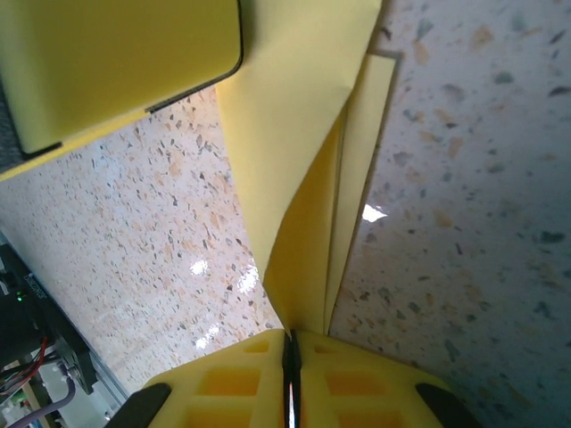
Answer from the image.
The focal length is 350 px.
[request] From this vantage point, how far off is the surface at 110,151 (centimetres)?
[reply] 13.0
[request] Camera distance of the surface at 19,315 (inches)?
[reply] 12.9
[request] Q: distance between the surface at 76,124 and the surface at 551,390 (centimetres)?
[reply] 8.1
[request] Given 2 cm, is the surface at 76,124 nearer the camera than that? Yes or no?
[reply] No
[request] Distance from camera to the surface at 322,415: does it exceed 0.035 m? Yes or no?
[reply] Yes
